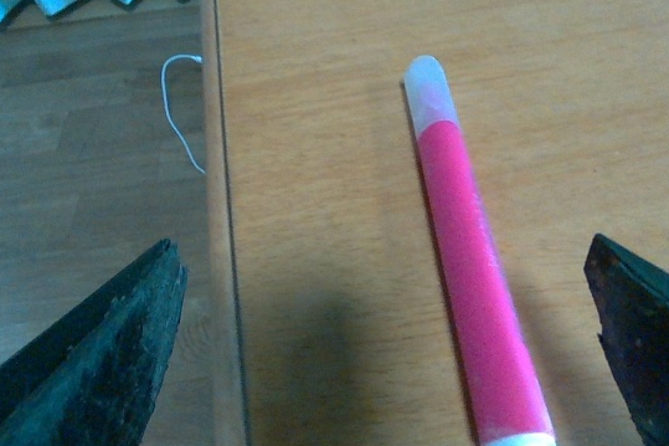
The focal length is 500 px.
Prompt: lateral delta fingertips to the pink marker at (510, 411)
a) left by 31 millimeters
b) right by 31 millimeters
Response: b

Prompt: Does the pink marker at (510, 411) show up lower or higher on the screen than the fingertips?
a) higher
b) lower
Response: b

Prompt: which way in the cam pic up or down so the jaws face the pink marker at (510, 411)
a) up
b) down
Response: b

